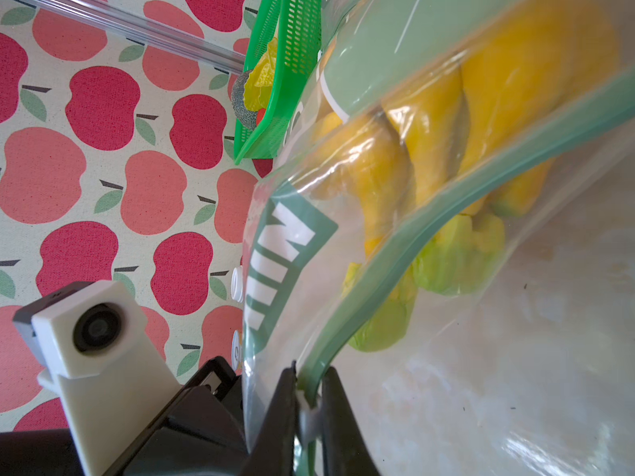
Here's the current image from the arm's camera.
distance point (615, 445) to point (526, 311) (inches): 2.2
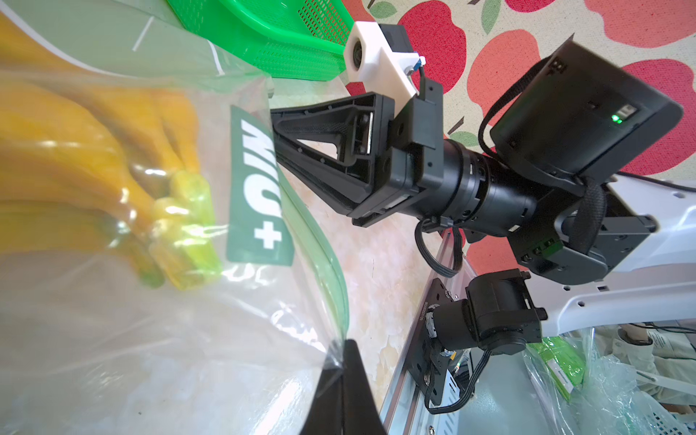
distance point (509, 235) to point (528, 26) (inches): 18.2
